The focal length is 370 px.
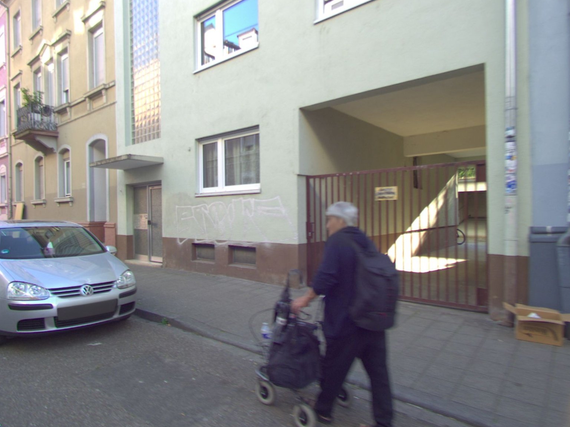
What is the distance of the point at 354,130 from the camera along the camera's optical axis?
817cm

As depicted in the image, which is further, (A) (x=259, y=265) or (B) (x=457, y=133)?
(B) (x=457, y=133)

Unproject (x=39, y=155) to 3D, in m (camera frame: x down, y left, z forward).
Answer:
(-2.29, 9.96, 14.22)

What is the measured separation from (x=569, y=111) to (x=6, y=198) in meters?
20.9

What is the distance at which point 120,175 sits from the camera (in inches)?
405

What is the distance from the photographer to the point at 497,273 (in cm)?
498

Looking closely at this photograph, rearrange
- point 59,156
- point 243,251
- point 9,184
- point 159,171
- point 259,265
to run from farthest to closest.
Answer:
point 9,184 → point 59,156 → point 159,171 → point 243,251 → point 259,265

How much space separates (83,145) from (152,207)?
4.20 m

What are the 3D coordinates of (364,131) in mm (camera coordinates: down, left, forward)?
(-1819, -1782, 8532)

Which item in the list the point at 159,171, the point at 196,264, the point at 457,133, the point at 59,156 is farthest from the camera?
the point at 59,156

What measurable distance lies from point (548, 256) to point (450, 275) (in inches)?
144

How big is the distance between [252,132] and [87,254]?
387 centimetres

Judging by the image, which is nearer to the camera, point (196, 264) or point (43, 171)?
point (196, 264)

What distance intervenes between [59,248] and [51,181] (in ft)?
33.1

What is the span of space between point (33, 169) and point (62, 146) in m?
3.15

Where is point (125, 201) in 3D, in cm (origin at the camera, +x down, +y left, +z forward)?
(-34, 455, 1018)

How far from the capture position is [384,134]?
946 centimetres

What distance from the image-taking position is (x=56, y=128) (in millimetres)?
12991

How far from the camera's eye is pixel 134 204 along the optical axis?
10266mm

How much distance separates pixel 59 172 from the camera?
13081mm

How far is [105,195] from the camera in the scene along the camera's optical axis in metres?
12.0

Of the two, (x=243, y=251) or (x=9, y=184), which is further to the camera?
(x=9, y=184)

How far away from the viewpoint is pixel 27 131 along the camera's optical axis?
12271mm
